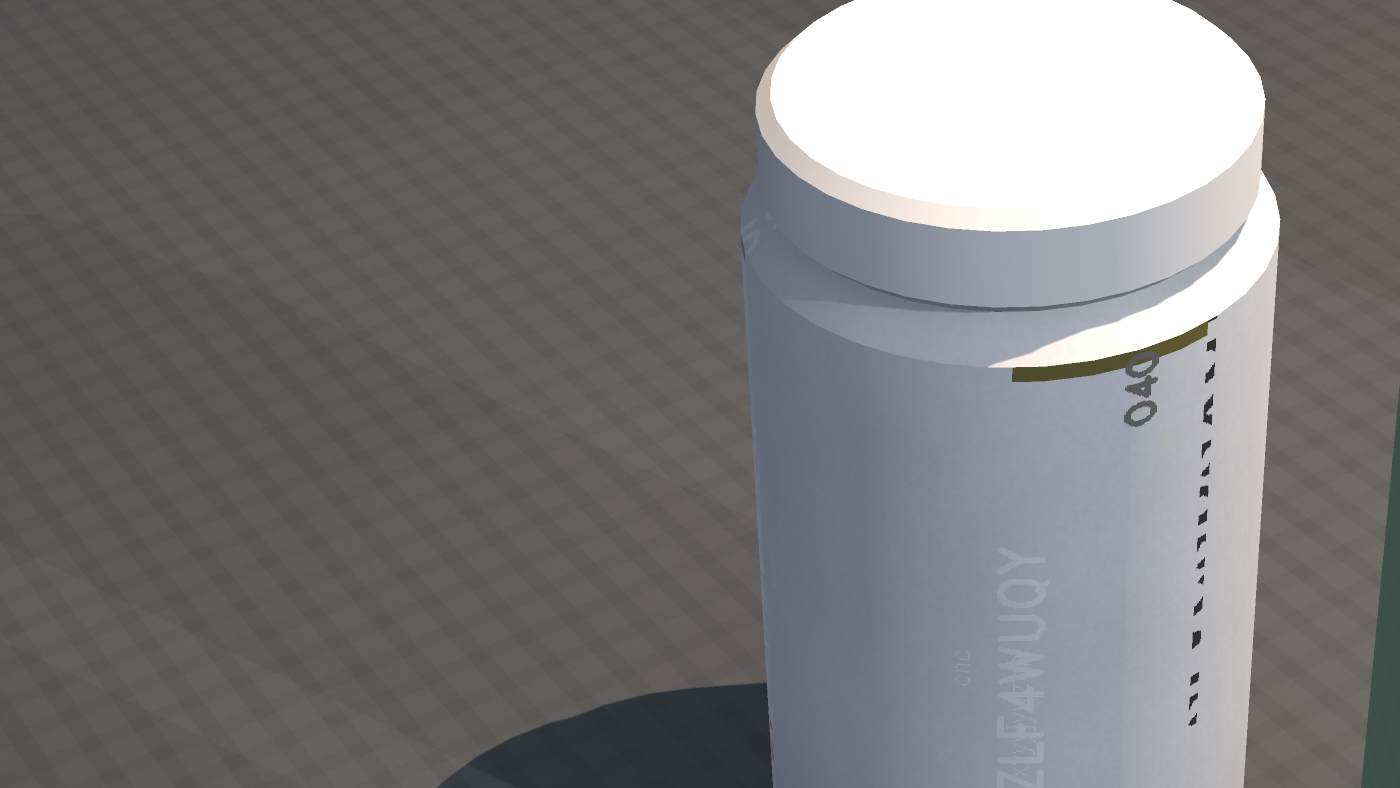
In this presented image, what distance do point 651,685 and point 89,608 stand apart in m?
0.10

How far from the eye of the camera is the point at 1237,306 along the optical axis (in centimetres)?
37.7

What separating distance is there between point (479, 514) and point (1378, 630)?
255 mm

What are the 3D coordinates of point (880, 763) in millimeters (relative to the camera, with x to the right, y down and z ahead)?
(25, 51, 413)

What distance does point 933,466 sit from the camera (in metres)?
0.38

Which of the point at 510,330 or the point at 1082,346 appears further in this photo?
the point at 510,330

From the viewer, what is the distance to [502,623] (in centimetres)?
50.4

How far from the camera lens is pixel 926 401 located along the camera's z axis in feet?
1.22

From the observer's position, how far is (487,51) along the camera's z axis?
66.7cm

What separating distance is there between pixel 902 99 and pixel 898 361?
0.116 feet

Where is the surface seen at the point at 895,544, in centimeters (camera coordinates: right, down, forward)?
(2.5, 2.0, 38.8)

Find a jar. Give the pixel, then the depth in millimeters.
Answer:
[1009, 394], 369 millimeters

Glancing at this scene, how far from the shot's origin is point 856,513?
1.278 feet

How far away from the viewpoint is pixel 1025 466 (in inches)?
14.79

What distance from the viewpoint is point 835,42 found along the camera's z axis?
39.5 centimetres

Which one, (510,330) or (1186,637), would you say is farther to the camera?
(510,330)

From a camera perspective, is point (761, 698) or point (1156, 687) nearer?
point (1156, 687)
